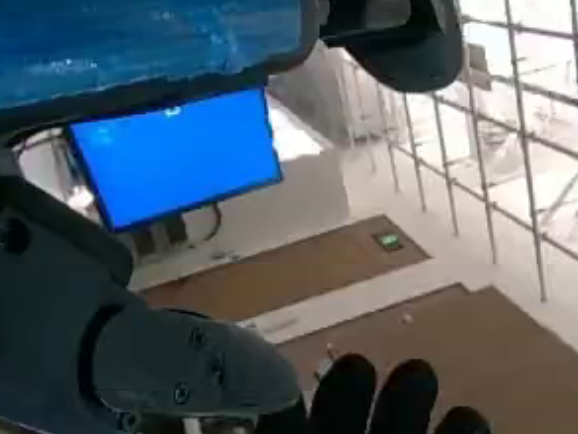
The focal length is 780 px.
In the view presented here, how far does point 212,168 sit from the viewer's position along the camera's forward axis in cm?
148.4

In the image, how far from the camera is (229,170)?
59.02 inches

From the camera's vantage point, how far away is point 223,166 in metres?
1.490

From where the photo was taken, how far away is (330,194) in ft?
17.875

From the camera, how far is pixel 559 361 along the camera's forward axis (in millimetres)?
3331

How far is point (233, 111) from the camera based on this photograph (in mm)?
1436

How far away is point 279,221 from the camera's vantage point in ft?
18.055

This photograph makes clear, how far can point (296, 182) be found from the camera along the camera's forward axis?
17.751 feet

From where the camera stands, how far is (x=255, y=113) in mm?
1456
